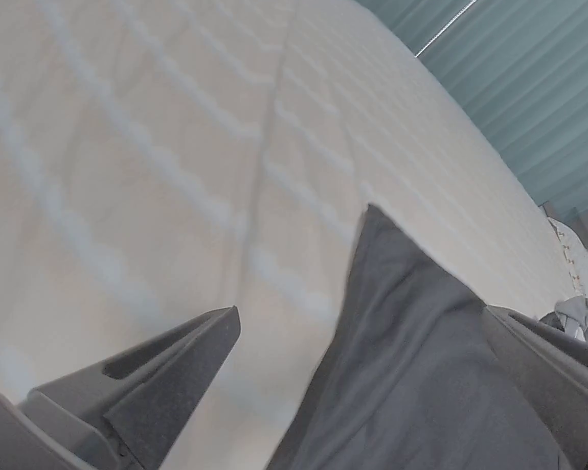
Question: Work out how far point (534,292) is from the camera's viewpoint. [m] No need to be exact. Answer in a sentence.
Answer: The distance from the camera to point (534,292) is 0.44m.

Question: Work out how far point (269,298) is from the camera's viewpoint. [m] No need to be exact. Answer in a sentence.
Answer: The distance from the camera to point (269,298) is 0.19m.

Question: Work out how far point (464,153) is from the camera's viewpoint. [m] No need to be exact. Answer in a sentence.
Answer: The distance from the camera to point (464,153) is 0.58m.

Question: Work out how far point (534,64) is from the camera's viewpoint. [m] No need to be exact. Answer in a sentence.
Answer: The distance from the camera to point (534,64) is 0.81m.

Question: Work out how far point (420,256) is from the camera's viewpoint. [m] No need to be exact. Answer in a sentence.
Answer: The distance from the camera to point (420,256) is 0.27m.

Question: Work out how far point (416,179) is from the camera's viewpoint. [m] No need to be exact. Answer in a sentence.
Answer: The distance from the camera to point (416,179) is 0.36m.

